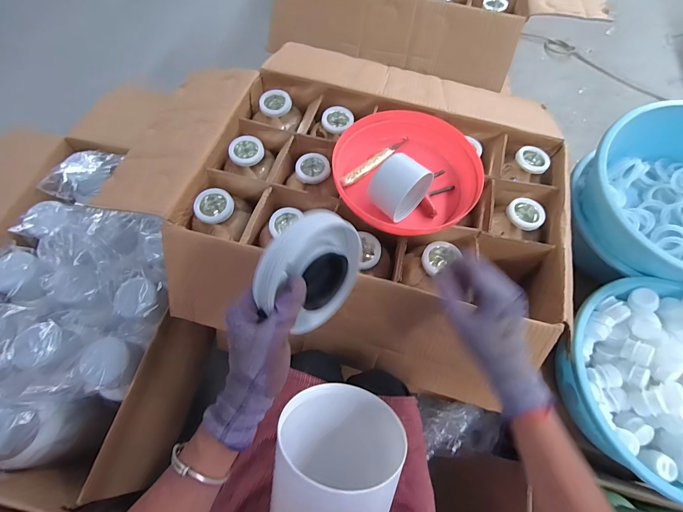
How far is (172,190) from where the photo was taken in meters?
0.520

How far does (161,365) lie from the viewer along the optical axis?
0.631m

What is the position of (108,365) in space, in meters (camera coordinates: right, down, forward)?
(-0.419, 0.197, 0.604)

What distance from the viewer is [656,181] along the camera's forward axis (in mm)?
713

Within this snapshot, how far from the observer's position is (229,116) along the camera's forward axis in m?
0.599

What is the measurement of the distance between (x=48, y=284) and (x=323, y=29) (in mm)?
794

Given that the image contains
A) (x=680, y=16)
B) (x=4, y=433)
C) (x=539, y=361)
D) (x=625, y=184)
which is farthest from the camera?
(x=680, y=16)

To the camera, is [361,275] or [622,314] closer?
[361,275]

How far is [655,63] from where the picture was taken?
62.29 inches

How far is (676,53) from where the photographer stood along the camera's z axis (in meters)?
1.586

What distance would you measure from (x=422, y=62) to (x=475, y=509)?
3.026ft

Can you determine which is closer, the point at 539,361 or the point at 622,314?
the point at 539,361

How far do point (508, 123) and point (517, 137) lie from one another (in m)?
0.036

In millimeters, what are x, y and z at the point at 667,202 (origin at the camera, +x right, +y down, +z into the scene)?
(673, -110, 693)

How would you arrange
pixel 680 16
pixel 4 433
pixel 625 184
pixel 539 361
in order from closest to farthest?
1. pixel 539 361
2. pixel 4 433
3. pixel 625 184
4. pixel 680 16

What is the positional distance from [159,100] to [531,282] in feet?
2.598

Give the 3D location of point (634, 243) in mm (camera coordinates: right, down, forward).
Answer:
(559, -23, 640)

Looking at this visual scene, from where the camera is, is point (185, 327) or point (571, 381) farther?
point (185, 327)

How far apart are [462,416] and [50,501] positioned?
2.369 ft

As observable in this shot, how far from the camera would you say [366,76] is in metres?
0.673

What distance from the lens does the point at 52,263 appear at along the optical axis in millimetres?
650

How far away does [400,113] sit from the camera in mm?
547

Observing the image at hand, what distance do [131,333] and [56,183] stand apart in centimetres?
41.3
